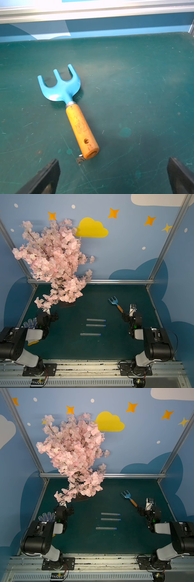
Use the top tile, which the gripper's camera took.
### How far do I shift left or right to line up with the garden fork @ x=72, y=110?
Should be 6.3 centimetres left.

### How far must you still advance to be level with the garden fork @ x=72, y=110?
9.9 centimetres or so.

